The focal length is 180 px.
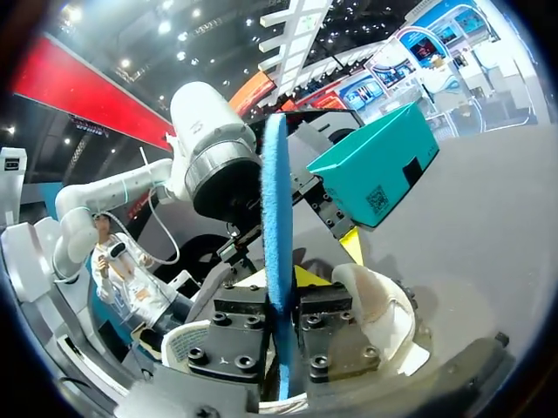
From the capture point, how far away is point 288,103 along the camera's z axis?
22.177 ft

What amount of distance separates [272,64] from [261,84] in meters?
1.01

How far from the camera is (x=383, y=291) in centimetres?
9.4

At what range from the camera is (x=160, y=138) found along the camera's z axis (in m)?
5.53

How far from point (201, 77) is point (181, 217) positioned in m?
5.24

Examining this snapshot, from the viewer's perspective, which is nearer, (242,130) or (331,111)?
(242,130)

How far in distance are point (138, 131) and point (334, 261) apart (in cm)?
699.4

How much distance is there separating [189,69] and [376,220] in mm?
6548

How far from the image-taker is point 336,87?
646.1 centimetres

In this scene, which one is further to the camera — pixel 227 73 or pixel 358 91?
pixel 358 91

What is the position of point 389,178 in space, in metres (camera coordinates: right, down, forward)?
(0.205, -0.044, 0.314)

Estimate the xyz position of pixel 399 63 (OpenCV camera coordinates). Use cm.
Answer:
(403.1, -476.3, 407.9)

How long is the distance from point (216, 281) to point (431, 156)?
33.07 inches

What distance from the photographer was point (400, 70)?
4.30 meters

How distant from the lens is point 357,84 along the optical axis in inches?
240.52

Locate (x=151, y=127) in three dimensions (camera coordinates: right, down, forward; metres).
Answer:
(-4.570, -2.539, 4.853)

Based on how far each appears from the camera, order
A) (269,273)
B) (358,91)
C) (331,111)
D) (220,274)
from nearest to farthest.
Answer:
(269,273), (220,274), (331,111), (358,91)

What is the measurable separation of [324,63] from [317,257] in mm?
8879

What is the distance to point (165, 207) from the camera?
2.39 m

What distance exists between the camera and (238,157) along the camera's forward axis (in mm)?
136

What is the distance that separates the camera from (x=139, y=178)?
1.565 feet

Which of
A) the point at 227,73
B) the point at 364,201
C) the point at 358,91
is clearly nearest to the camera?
the point at 364,201

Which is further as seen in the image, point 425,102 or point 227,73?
point 227,73
